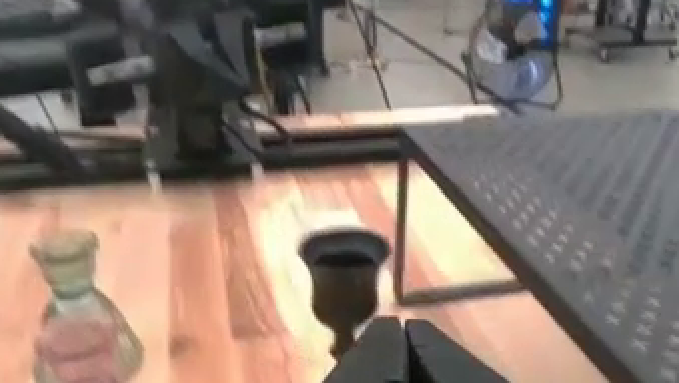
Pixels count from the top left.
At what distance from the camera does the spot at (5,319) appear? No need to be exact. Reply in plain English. The spot at (5,319) appears at a camera distance of 470 mm.
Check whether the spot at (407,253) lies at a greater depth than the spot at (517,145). Yep.
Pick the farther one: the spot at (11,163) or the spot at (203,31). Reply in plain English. Between the spot at (11,163) and the spot at (203,31), the more distant from the lens is the spot at (11,163).
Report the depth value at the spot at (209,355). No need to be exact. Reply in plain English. The distance between the lens and the spot at (209,355) is 435 mm.
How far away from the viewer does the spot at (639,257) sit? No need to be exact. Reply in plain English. The distance from the camera to the spot at (639,257) comes out to 290 mm.
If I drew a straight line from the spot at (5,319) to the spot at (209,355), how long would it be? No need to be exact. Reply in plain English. A string stretched from the spot at (5,319) to the spot at (209,355) would measure 161 mm.
